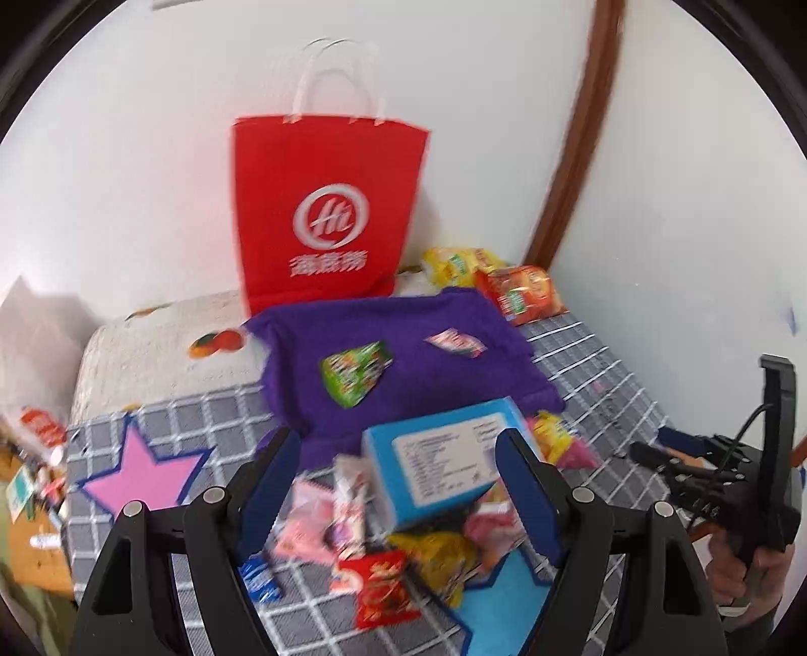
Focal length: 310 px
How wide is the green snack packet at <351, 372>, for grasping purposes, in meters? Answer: approximately 0.074 m
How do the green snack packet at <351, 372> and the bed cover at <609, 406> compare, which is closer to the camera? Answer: the green snack packet
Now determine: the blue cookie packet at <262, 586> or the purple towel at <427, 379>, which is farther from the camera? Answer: the purple towel
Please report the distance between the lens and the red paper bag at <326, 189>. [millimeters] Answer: approximately 304 mm
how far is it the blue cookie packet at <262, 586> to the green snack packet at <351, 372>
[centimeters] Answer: approximately 23.6 cm
